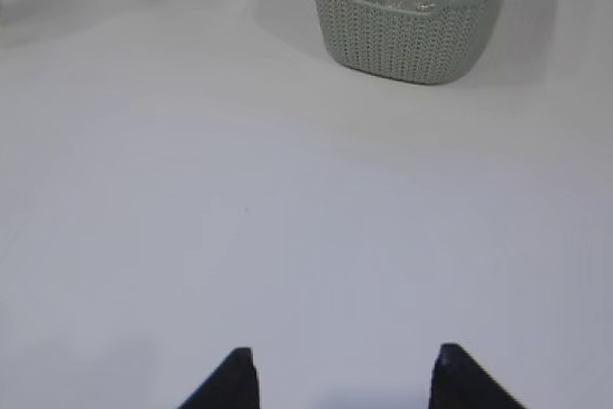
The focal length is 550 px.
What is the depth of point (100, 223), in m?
0.398
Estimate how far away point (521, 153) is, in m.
0.441
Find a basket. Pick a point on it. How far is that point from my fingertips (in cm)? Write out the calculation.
Where the fingertips would meet: at (341, 361), depth ~ 12.1 cm
Basket: at (419, 41), depth ~ 43.7 cm
Ahead = object depth - fingertip depth = 43.7 - 12.1 = 31.6 cm
Right of the fingertips ~ 5.9 cm
Down from the fingertips ~ -18.8 cm
Total distance = sqrt(ahead**2 + right**2 + down**2) = sqrt(31.6**2 + 5.9**2 + (-18.8)**2) = 37.2 cm
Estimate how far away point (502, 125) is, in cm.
45.7
